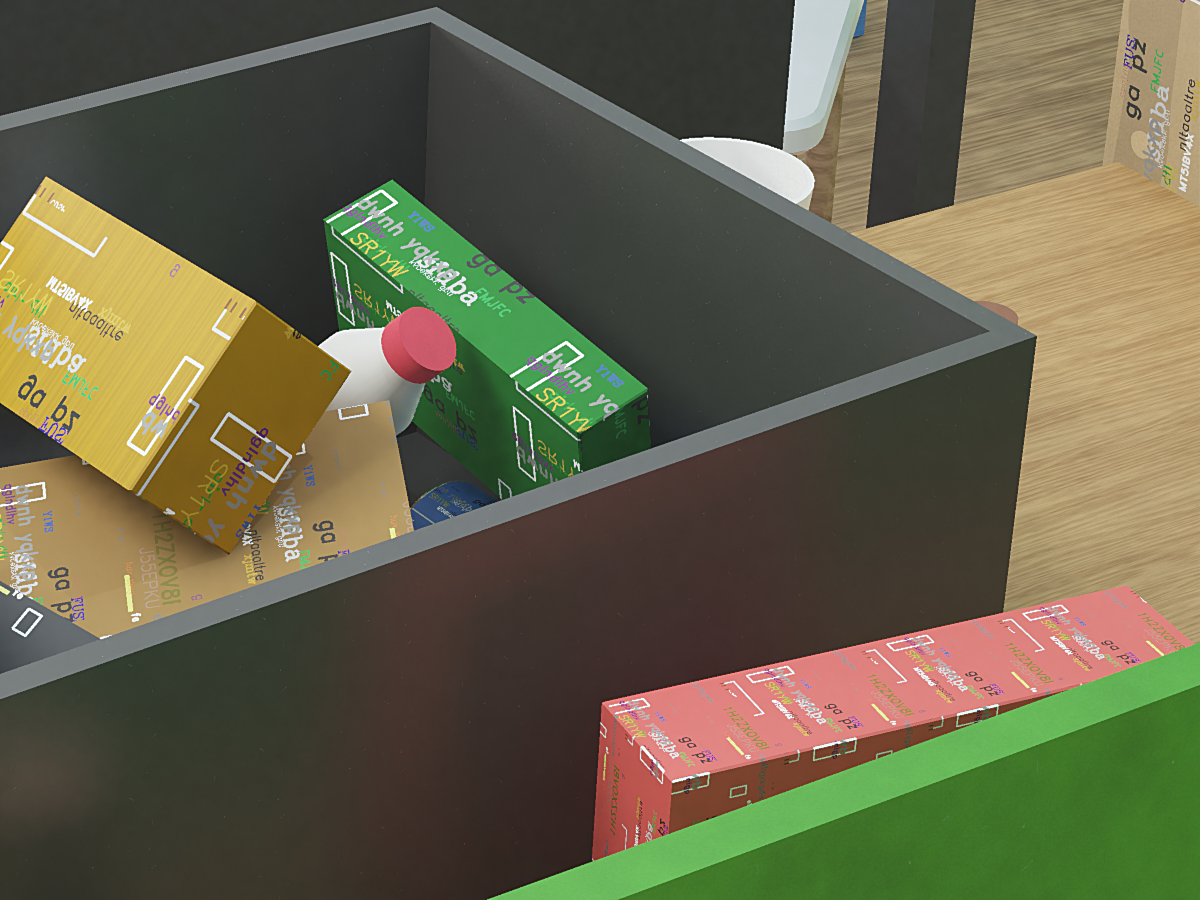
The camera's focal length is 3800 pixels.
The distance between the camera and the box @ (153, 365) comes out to 1.51 metres.
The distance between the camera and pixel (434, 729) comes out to 1.38 metres.
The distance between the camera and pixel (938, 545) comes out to 1.53 metres.
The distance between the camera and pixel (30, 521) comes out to 1.55 metres.
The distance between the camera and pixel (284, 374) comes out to 1.51 metres.
